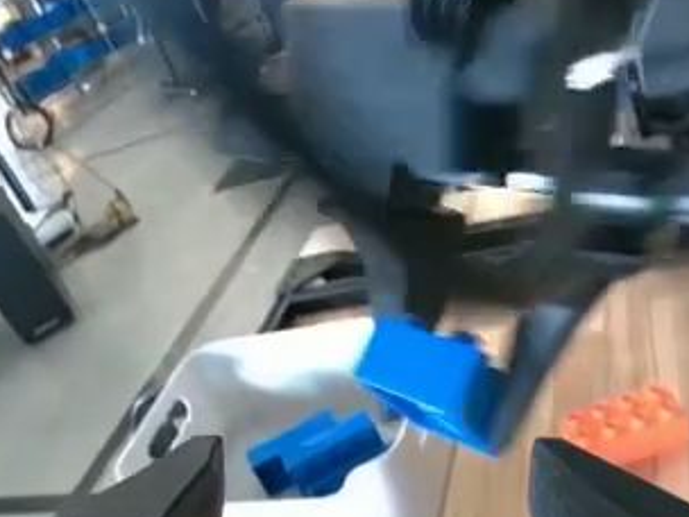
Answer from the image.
**Which border of the frame, right or left, lies nearest the orange block at column 631, row 429?**
right

**Which fits the blank to make this true, closer to or farther from: 'the orange block at column 631, row 429 is ___ the camera than the blue block at column 424, row 373'?**
farther from

**If someone at the camera is told to take the rightmost of the two, which do they pick, the orange block at column 631, row 429 or the blue block at column 424, row 373?**
the orange block

